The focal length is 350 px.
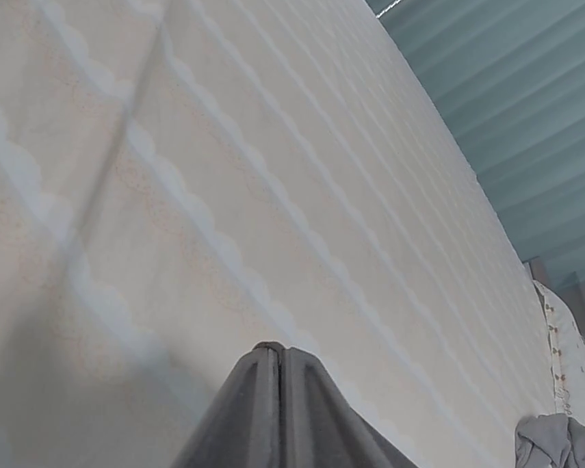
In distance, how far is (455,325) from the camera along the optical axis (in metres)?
0.454

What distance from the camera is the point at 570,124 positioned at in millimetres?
1136

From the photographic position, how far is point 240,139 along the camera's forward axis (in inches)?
10.30

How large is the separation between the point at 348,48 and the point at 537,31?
0.999m

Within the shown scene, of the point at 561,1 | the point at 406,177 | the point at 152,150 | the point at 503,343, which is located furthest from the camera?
the point at 561,1

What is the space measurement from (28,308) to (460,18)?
1463 mm

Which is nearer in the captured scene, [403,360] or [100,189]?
[100,189]

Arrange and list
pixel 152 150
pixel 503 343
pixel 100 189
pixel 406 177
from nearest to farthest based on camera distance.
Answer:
pixel 100 189 → pixel 152 150 → pixel 406 177 → pixel 503 343

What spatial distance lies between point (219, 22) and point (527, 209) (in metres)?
1.575

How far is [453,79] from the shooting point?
123.2cm

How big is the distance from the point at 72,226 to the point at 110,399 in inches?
3.11

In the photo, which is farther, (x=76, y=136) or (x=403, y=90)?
(x=403, y=90)

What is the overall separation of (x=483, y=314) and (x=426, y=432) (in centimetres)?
32.1

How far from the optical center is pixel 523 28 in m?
1.018

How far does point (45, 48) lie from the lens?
0.517 feet

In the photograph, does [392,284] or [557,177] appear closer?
[392,284]

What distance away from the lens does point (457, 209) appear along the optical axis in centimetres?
67.6

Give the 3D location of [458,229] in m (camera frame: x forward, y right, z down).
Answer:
(0.621, 0.304, -0.002)

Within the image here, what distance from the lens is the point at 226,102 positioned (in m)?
0.263

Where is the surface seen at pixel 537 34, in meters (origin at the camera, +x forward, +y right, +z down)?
(1.008, 0.909, -0.687)

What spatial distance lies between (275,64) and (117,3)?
0.175 metres

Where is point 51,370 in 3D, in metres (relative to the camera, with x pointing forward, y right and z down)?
(0.126, -0.097, 0.059)

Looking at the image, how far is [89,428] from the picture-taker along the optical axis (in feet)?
0.425
